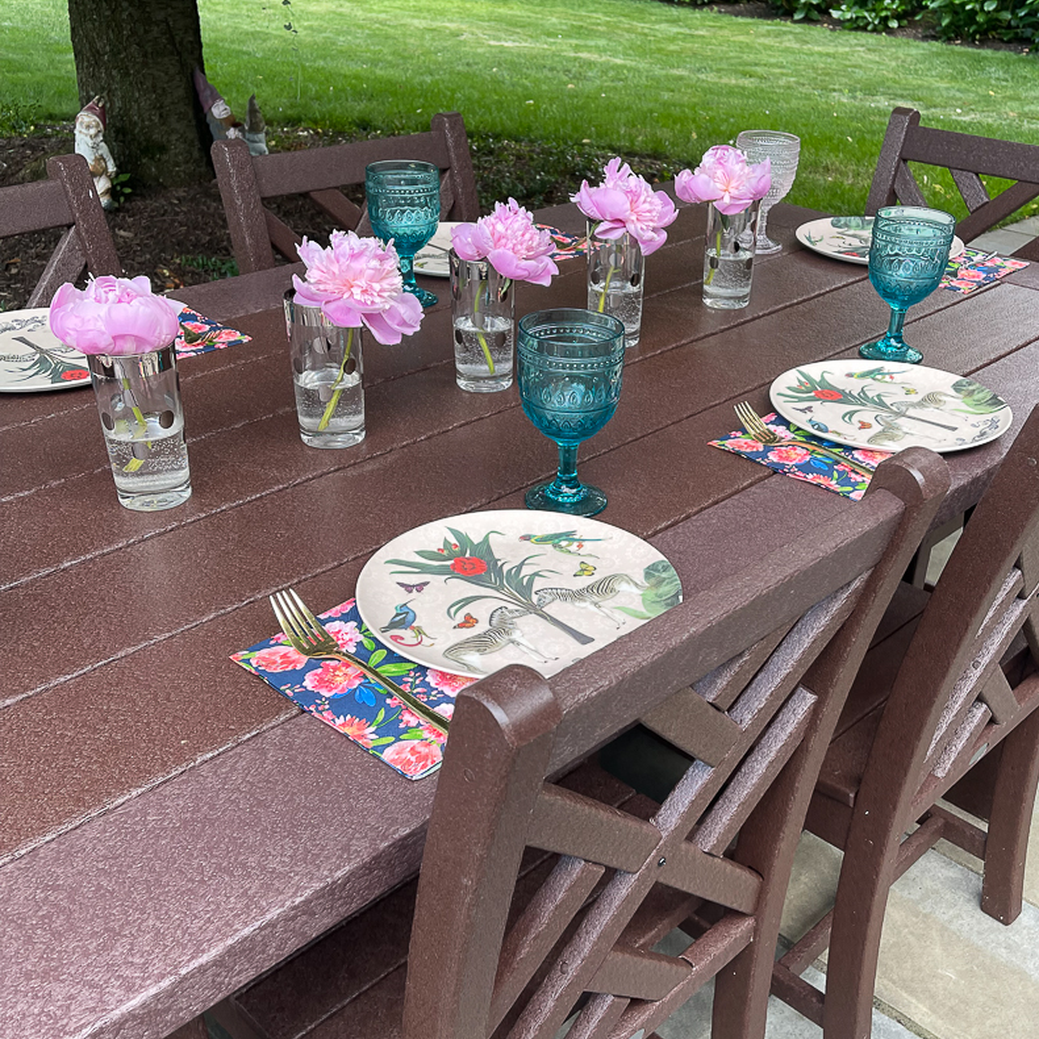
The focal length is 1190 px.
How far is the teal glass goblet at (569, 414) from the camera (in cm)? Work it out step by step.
Edges: (572, 308), (572, 513)
Real size ~ 21.2 cm
Size in the image = 513 - 308 = 205 px
Distance from the camera = focal length * real size / size in the image = 1190 * 21.2 / 205 = 123.1 cm
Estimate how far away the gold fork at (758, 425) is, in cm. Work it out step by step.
Edges: (735, 404), (775, 444)
Real size ~ 7.3 cm
Size in the image = sqrt((775 - 735)**2 + (444 - 404)**2) = 57 px
Distance from the camera = focal length * real size / size in the image = 1190 * 7.3 / 57 = 152.4 cm
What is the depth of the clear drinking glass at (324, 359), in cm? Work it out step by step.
Edges: (293, 290), (311, 446)
Real size ~ 18.4 cm
Size in the image = sqrt((311 - 293)**2 + (446 - 290)**2) = 157 px
Distance from the camera = focal length * real size / size in the image = 1190 * 18.4 / 157 = 139.5 cm
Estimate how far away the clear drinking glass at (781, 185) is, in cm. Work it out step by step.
Edges: (755, 129), (778, 252)
Real size ~ 23.0 cm
Size in the image = sqrt((778 - 755)**2 + (252 - 129)**2) = 125 px
Distance from the camera = focal length * real size / size in the image = 1190 * 23.0 / 125 = 219.0 cm
